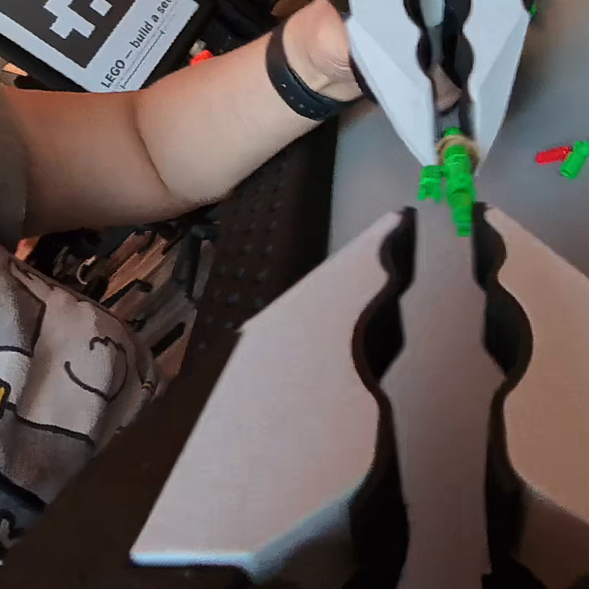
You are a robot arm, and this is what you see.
<question>depth of the stem at x=456, y=186</question>
<answer>14.7 cm.</answer>
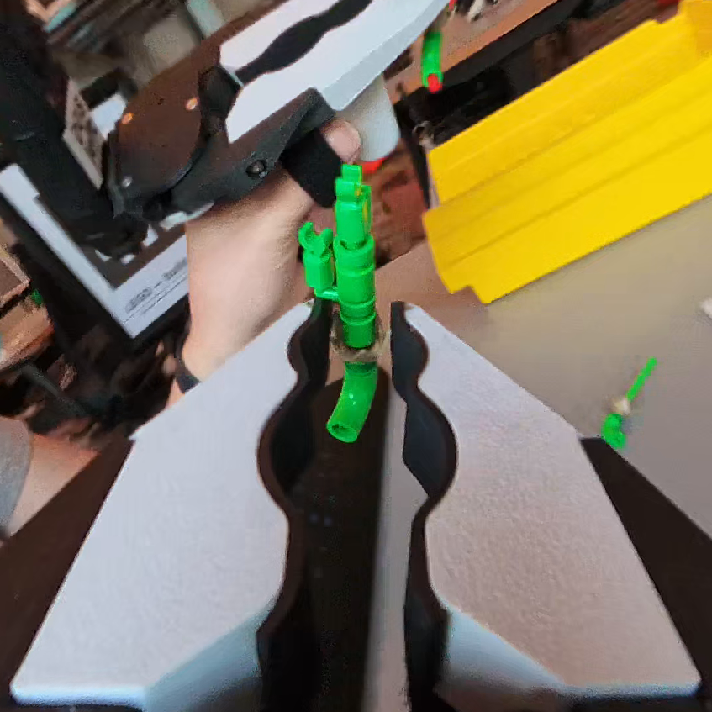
<question>depth of the green sprig at x=630, y=402</question>
<answer>37.9 cm.</answer>
